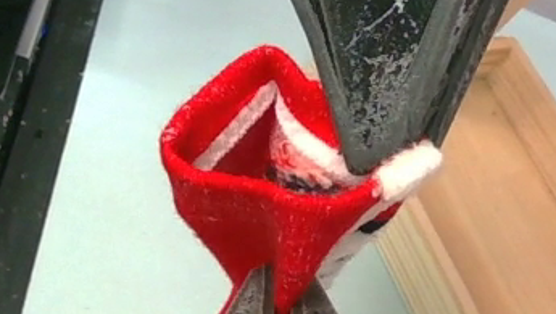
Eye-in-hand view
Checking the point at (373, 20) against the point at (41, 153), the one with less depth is the point at (373, 20).
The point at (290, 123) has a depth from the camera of 14.3 centimetres.
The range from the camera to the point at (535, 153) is 66.6 centimetres.
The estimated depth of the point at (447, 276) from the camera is 48.6 centimetres.
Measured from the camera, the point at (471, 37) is 12.9 centimetres away.
